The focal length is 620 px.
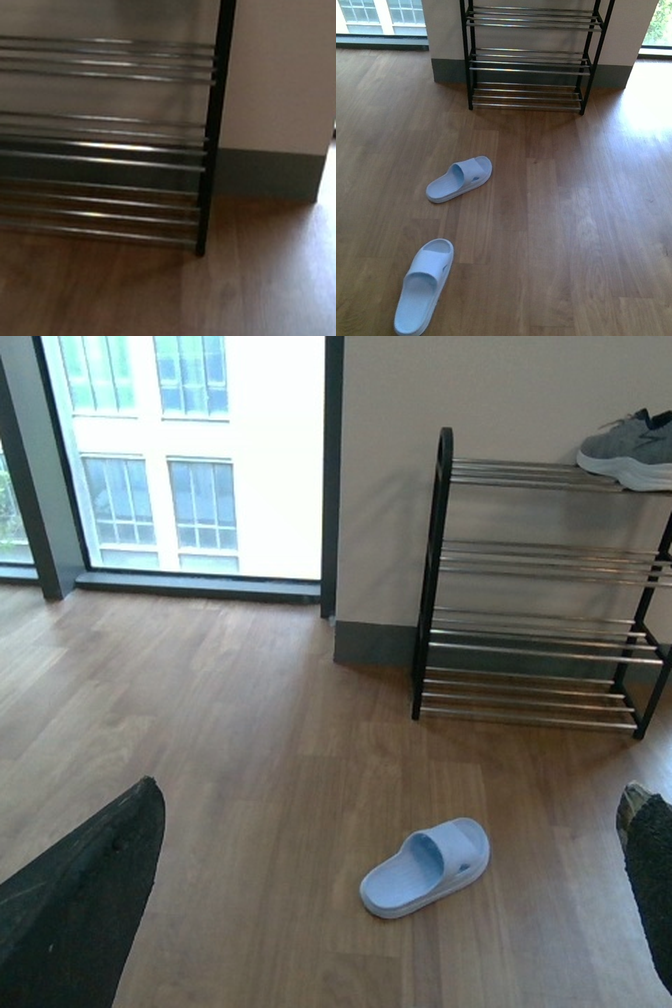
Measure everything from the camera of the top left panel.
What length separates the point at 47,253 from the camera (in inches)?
43.72

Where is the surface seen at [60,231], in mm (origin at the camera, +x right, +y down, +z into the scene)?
(-207, 123, 1168)

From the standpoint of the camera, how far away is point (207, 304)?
3.404 feet

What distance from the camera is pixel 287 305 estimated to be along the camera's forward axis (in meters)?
1.06

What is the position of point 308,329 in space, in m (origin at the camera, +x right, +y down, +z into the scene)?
(0.222, 0.258, 1.014)

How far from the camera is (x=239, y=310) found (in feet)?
3.40

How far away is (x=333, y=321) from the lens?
40.98 inches

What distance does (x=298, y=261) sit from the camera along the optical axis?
118.0 cm

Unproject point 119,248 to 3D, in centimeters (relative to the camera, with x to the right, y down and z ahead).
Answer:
(-9.2, 15.2, 115.2)

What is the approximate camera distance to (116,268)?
1098 mm

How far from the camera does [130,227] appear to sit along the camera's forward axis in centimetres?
121.6

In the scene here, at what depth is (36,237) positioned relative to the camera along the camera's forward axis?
45.30 inches
